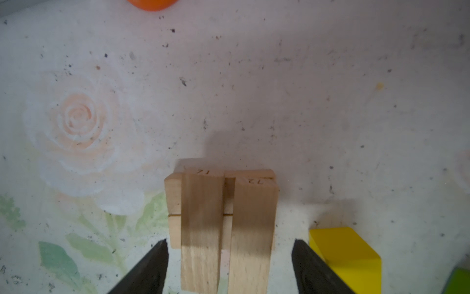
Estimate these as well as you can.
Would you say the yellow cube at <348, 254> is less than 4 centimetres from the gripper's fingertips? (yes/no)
No
